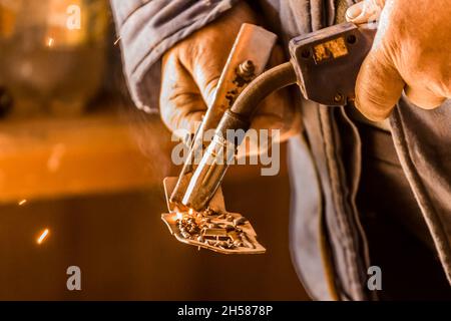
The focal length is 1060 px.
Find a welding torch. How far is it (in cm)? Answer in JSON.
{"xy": [304, 69], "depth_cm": 82.9}
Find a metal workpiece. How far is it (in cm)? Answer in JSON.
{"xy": [210, 226], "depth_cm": 92.1}
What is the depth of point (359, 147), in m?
1.054
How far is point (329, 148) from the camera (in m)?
1.052
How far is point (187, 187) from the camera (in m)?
0.925
